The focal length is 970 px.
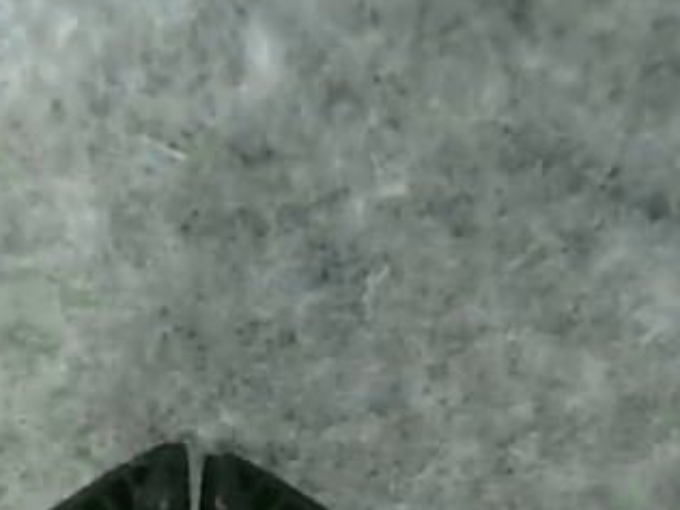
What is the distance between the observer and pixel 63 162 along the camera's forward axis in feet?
0.372

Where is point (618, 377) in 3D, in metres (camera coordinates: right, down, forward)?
(0.036, 0.016, 0.128)

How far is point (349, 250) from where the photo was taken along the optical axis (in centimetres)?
12.0

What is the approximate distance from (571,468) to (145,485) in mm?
56

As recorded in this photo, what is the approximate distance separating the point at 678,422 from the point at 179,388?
0.215 feet

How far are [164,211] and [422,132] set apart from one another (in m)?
0.032

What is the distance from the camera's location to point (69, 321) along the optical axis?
118mm

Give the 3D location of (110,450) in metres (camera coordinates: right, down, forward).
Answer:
(-0.029, 0.025, 0.122)

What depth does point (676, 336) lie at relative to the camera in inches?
5.01

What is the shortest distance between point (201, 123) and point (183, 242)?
14 millimetres

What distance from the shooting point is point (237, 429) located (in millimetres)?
123

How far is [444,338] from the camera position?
124 mm

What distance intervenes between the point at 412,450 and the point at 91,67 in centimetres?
6.2

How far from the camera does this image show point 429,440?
0.416 feet

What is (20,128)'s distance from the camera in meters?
0.112

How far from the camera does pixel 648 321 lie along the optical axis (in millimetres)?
126

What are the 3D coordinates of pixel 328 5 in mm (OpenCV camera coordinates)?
(-1, -28, 113)
